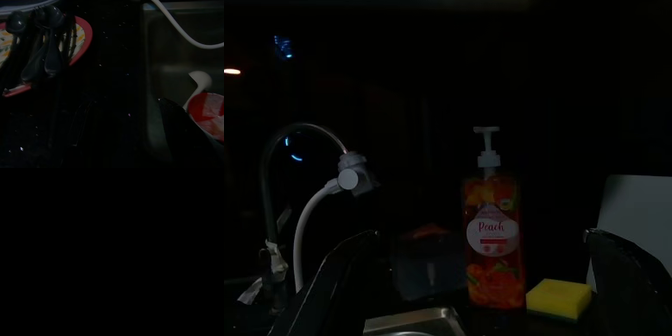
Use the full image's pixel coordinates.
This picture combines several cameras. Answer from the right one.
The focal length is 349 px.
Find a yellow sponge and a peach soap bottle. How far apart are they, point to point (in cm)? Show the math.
Yellow sponge: pixel (558, 299), depth ≈ 47.5 cm
Peach soap bottle: pixel (491, 238), depth ≈ 48.7 cm
Offset across the image ≈ 12.2 cm
Depth offset = 48.7 − 47.5 = 1.2 cm
Distance = √(offset across the image² + depth offset²) = √(12.2² + 1.2²) = 12.3 cm
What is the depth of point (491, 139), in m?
0.506
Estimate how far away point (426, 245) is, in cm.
56.3
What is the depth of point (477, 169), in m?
0.514
